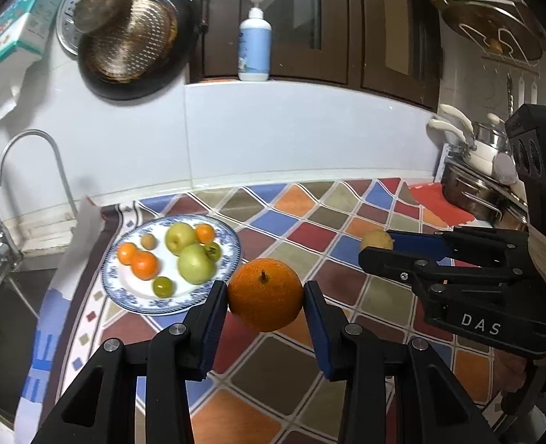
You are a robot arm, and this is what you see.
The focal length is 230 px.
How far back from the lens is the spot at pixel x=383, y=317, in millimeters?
243
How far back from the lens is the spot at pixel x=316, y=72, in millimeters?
443
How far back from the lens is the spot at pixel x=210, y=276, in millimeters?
272
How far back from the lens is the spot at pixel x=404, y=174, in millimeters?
582
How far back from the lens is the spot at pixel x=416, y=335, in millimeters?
215
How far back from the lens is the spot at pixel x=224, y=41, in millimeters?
356
